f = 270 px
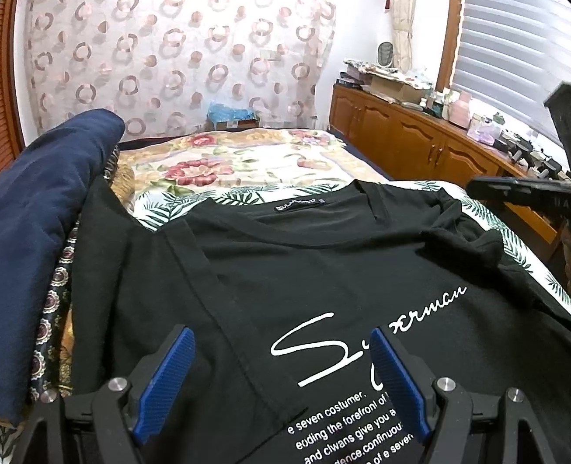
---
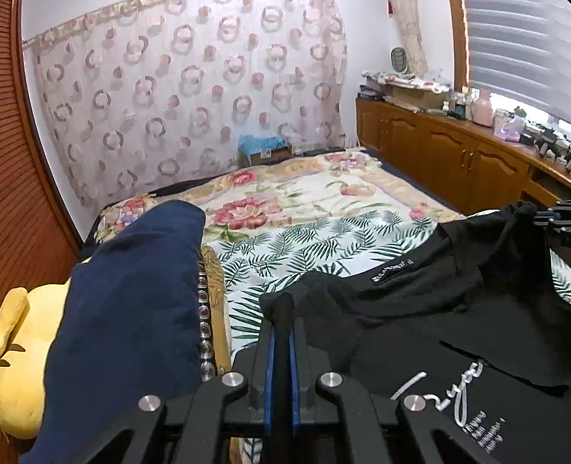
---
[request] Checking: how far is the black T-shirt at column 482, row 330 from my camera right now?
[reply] 21.0 centimetres.
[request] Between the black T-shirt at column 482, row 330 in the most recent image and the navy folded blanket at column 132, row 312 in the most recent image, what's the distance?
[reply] 32.9 centimetres.
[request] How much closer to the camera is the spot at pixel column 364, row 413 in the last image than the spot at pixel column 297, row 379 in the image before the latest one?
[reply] 8.8 centimetres.
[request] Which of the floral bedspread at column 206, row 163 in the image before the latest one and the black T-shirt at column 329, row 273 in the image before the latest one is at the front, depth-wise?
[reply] The black T-shirt.
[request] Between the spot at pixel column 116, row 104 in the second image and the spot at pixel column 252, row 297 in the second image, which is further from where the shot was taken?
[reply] The spot at pixel column 116, row 104 in the second image.
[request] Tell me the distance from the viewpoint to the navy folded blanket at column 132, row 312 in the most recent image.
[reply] 17.8 centimetres.
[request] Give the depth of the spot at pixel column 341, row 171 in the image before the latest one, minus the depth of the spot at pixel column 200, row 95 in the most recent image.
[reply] -54.4 centimetres.
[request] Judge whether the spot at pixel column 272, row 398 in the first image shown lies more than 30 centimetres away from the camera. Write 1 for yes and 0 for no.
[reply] 0
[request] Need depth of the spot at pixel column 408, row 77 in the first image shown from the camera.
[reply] 154.8 centimetres.
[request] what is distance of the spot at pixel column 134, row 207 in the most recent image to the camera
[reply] 108.5 centimetres.
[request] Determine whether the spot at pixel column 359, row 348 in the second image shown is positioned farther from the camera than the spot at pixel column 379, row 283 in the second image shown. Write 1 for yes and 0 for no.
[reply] 0
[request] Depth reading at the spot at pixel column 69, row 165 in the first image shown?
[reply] 15.7 centimetres.
